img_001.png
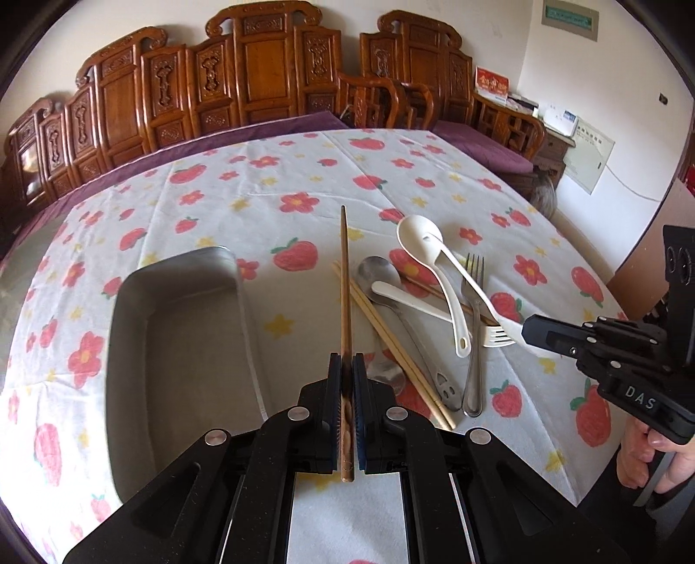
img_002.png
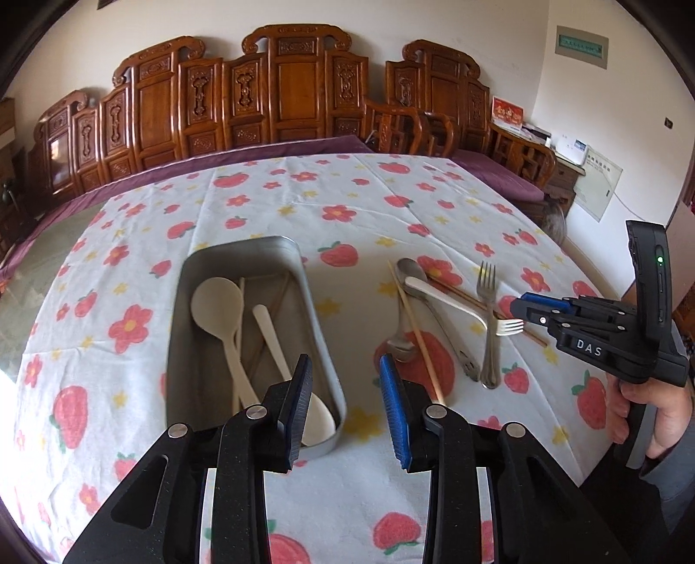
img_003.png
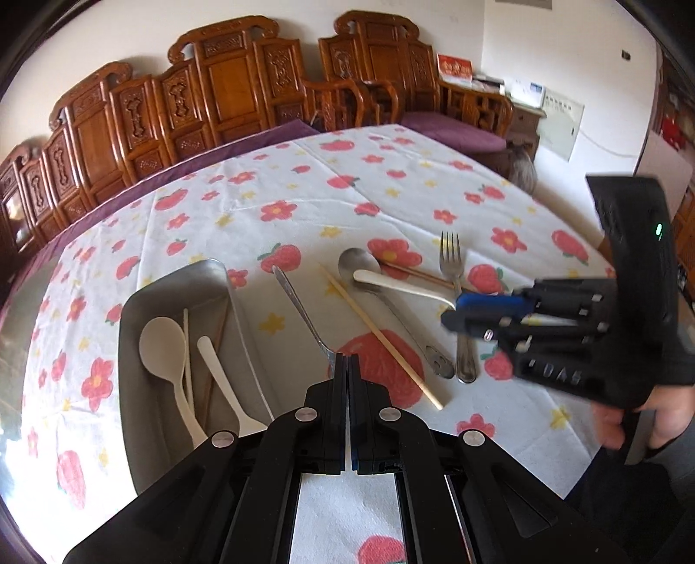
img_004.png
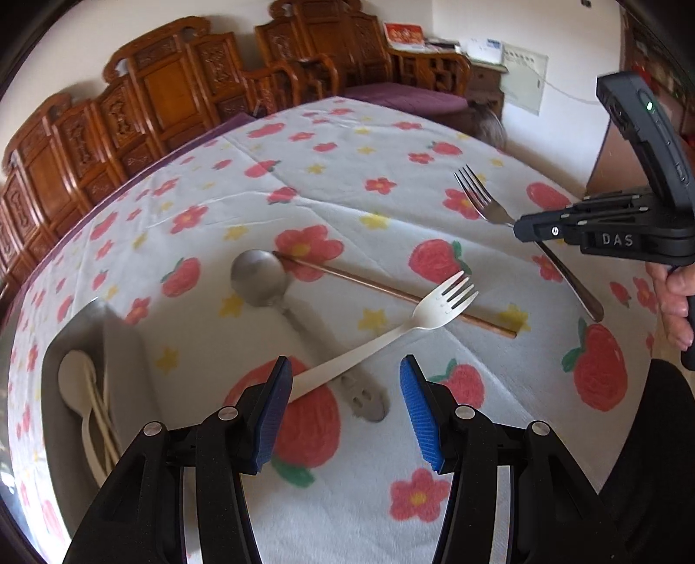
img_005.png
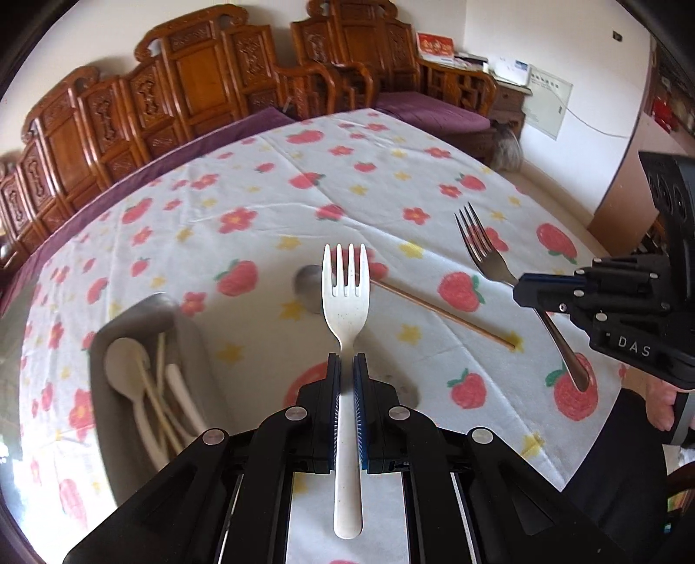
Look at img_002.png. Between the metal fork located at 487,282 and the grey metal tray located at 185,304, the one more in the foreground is the grey metal tray.
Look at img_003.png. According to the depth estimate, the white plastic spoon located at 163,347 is 206 millimetres from the camera.
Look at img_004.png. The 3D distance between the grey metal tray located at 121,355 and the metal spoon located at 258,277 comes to 126 millimetres.
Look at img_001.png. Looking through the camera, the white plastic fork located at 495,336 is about 227 millimetres away.
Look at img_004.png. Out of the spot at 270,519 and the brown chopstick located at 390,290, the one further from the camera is the brown chopstick located at 390,290.
